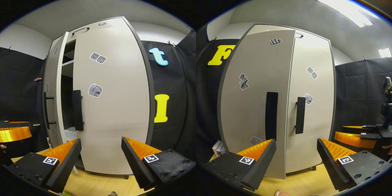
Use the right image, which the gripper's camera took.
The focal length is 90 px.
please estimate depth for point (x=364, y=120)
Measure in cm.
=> Roughly 76.1 centimetres from the viewpoint.
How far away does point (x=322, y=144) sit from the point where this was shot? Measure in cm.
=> The camera is 10.9 centimetres from point (x=322, y=144).
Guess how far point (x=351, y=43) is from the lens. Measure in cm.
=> The camera is 130.6 centimetres from point (x=351, y=43).
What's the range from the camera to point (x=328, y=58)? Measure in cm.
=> It's about 42.6 centimetres away.
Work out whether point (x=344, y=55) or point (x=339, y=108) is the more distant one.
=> Point (x=344, y=55) is more distant.
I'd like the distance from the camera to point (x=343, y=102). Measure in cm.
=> The depth is 100.9 centimetres.
